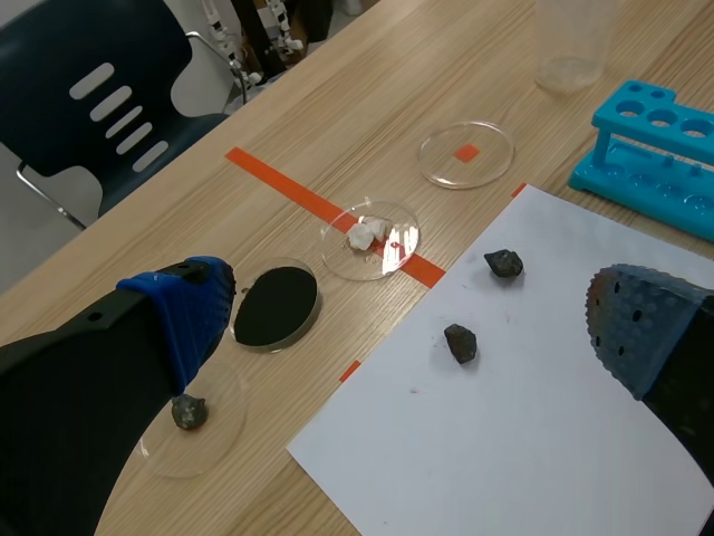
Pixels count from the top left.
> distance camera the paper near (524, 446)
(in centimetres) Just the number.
27.4
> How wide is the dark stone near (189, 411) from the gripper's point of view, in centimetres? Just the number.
2.6
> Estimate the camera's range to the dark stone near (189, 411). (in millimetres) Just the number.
326
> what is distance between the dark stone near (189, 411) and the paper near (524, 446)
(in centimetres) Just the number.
23.7
